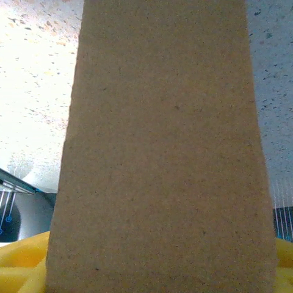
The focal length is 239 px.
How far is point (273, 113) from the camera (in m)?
0.179
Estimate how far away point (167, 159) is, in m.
0.057
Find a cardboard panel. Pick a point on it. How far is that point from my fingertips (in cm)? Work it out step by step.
Where the fingertips would meet: pixel (152, 233), depth: about 9.3 cm
Cardboard panel: pixel (161, 152), depth: about 5.8 cm
Ahead = object depth - fingertip depth = 5.8 - 9.3 = -3.5 cm
Right of the fingertips: about 0.2 cm
Down from the fingertips: about -3.3 cm
Straight-line distance = sqrt(ahead^2 + right^2 + down^2) = sqrt((-3.5)^2 + 0.2^2 + (-3.3)^2) = 4.8 cm
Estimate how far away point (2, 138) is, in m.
0.277
